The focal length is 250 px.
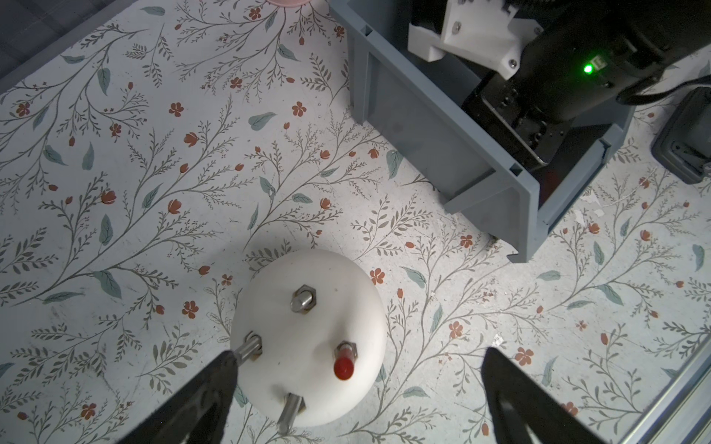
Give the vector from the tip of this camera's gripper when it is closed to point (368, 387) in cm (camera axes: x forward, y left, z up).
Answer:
(7.3, -0.8, -5.4)

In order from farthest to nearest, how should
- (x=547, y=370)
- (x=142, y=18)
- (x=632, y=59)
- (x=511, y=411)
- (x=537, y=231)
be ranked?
(x=142, y=18)
(x=547, y=370)
(x=537, y=231)
(x=632, y=59)
(x=511, y=411)

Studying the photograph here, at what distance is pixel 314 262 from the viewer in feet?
0.58

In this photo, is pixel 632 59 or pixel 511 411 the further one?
pixel 632 59

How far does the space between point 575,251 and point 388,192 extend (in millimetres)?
214

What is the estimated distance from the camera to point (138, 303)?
0.26 m

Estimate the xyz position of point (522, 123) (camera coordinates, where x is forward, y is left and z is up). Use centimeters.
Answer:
(17.6, -11.8, 6.5)

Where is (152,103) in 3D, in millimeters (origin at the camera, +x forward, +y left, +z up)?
(291, 238, 129)

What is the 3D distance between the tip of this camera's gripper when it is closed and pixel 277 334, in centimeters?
7.0

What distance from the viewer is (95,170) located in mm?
279

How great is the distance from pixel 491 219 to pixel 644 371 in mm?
227

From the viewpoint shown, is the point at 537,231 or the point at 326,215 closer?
the point at 537,231

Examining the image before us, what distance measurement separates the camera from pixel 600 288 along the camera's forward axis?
0.881 feet

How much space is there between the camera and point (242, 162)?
11.14 inches

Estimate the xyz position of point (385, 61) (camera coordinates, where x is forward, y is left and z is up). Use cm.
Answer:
(17.7, -2.1, 10.7)

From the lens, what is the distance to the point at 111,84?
29.4 cm

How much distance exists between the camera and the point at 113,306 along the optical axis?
0.26m

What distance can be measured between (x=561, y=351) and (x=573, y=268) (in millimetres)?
84

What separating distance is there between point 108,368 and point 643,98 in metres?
0.47

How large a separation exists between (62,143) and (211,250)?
211mm

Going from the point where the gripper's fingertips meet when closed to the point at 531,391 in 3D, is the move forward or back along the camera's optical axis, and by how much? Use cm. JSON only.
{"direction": "back", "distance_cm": 2.4}

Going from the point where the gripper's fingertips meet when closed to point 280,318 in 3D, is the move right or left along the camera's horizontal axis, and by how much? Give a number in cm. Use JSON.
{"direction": "left", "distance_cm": 4.5}

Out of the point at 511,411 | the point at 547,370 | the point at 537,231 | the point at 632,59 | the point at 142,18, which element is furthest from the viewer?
the point at 142,18

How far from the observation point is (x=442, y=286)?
0.875ft

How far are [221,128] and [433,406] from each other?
1.189ft

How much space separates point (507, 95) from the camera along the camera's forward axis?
0.18 meters
